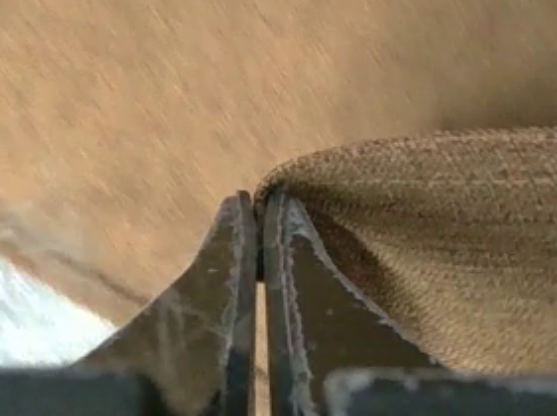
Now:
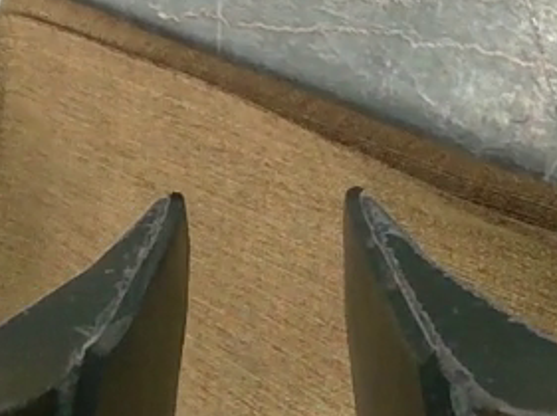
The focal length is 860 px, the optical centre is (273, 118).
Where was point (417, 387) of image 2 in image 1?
on the gripper
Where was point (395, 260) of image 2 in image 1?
on the gripper
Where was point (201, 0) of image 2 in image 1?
out of view
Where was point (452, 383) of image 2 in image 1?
on the gripper
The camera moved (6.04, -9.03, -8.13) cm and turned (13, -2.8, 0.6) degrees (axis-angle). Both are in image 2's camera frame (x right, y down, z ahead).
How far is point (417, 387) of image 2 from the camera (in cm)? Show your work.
Same point in image 1: it moves with the camera, so can't triangulate
Depth by eye: about 7.4 cm
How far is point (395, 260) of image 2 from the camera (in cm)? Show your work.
Same point in image 1: it moves with the camera, so can't triangulate
Depth by eye: about 11.1 cm
